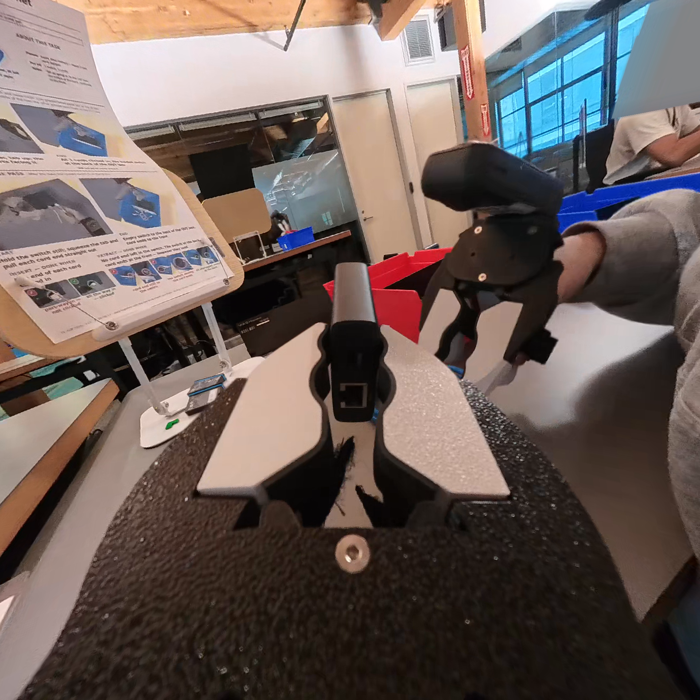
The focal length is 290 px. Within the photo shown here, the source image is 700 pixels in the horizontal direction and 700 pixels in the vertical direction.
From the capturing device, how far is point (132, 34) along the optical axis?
2774mm

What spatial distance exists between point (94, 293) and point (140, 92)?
158.51 inches

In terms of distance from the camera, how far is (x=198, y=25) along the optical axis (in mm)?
2958

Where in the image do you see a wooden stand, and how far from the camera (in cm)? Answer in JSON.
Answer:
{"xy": [191, 203], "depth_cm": 52.6}

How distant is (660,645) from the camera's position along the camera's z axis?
0.128 m

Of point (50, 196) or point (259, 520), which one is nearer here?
point (259, 520)

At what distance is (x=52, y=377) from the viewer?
1515mm

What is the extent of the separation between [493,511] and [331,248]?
2.039m

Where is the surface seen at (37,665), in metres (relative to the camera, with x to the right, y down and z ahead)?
(-0.199, 0.201, 0.187)

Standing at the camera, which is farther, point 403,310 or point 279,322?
point 279,322

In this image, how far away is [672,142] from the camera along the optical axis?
135.9 cm

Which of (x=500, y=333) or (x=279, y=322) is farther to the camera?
(x=279, y=322)

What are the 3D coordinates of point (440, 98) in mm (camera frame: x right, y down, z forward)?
(1370, -3802, 4442)

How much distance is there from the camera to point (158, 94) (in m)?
3.015

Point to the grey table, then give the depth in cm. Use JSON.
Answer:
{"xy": [568, 378], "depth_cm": 28.5}

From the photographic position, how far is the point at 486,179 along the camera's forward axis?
0.158m

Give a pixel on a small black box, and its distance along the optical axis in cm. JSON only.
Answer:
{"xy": [353, 341], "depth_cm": 10.8}

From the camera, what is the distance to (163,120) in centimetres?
308.1

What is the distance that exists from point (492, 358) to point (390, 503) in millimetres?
130

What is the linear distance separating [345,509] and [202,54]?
4590mm
